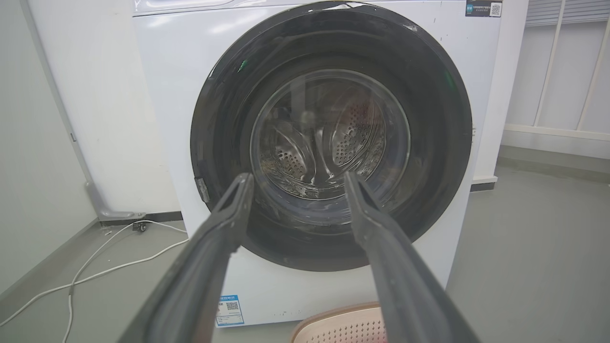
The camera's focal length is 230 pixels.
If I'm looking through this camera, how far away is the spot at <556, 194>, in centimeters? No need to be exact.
About 108 cm.
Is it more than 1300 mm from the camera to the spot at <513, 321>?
Nope.
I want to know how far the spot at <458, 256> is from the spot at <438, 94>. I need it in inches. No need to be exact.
~27 in
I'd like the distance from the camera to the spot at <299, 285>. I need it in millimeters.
About 560 mm from the camera.
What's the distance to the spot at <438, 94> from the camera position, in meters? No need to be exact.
It's roughly 0.38 m from the lens.
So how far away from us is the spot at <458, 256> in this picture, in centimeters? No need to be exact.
It's 81 cm away.
